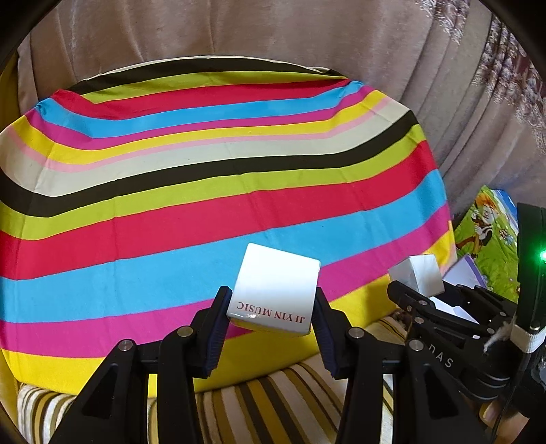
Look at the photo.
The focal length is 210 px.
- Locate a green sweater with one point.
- The camera can't see the green sweater from here.
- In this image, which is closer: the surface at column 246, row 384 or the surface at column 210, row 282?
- Closer: the surface at column 246, row 384
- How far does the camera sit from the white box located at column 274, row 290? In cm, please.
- About 9.9 cm.
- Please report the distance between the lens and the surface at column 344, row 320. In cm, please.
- The depth is 8.3 cm.
